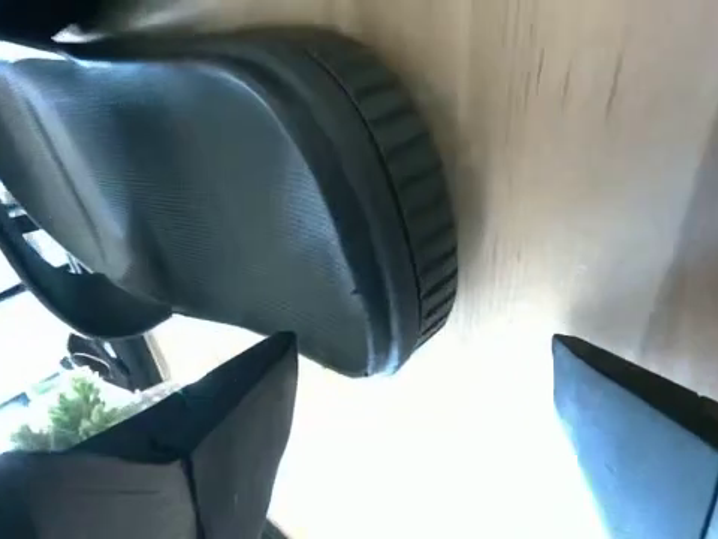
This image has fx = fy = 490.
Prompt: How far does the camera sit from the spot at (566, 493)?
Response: I'd estimate 14.1 centimetres.

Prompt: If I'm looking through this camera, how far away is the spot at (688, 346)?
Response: The spot at (688, 346) sits about 9.4 centimetres away.

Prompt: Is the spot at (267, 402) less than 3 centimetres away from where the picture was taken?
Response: no

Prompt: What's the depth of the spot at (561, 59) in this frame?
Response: 8.6 centimetres from the camera.

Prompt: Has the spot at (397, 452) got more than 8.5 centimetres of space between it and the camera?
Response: yes

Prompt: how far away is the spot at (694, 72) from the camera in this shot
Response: Depth: 7.3 centimetres.

